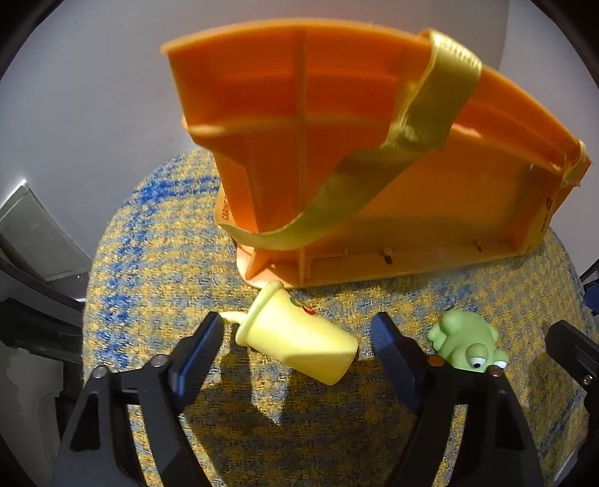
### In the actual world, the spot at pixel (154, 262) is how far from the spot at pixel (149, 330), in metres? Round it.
0.06 m

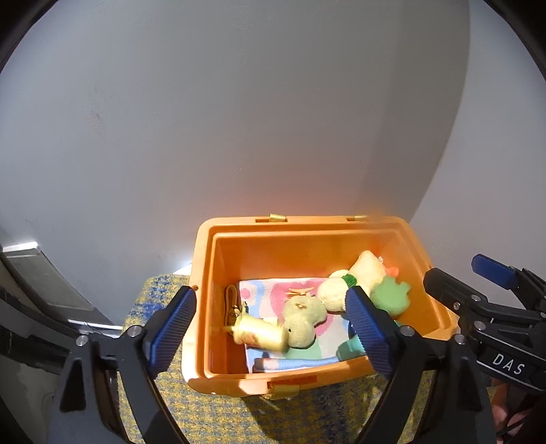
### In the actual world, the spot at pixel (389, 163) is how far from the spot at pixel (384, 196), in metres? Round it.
0.06 m

